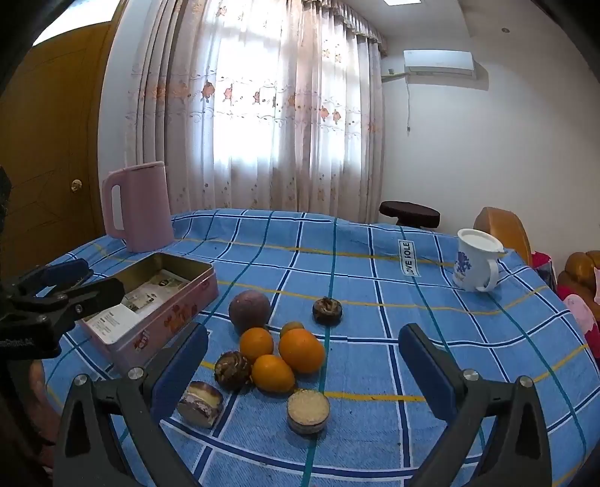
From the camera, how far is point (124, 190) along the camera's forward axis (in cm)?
40.7

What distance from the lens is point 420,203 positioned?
227.8 cm

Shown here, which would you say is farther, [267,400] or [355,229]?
[355,229]

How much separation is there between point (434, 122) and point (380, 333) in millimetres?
2602

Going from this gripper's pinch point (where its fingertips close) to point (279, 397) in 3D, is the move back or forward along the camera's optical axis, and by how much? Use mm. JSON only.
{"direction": "forward", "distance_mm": 52}

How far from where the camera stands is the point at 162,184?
0.47 meters

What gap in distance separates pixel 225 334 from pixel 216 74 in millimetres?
1344

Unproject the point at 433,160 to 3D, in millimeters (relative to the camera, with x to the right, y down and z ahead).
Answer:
(1417, -1050, 2034)

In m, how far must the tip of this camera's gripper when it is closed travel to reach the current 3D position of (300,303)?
0.19

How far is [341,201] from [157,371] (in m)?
2.23

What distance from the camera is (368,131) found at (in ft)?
6.66

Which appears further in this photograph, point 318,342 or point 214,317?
point 214,317

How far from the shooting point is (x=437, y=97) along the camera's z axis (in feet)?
5.62

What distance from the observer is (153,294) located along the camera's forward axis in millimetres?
316

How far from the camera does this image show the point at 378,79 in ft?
6.12

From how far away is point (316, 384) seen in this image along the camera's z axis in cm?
19.7

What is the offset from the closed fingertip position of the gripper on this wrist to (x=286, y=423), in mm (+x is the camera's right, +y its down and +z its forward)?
(-14, 102, 27)

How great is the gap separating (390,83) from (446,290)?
2.78m

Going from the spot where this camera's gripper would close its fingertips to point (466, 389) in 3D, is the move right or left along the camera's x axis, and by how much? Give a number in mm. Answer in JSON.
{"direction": "right", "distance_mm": 55}

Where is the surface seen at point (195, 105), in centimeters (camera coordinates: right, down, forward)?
(-57.1, -81.5, 93.5)

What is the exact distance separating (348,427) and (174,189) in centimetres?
123.1

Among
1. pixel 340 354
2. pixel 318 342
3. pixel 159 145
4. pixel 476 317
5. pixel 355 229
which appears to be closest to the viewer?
pixel 318 342

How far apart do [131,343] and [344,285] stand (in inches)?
12.37

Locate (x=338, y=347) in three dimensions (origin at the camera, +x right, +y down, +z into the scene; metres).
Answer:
(0.041, 0.101, 0.244)

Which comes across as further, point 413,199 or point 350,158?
point 413,199

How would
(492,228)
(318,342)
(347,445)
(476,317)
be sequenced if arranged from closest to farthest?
(347,445) < (318,342) < (476,317) < (492,228)

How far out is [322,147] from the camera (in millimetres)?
1702
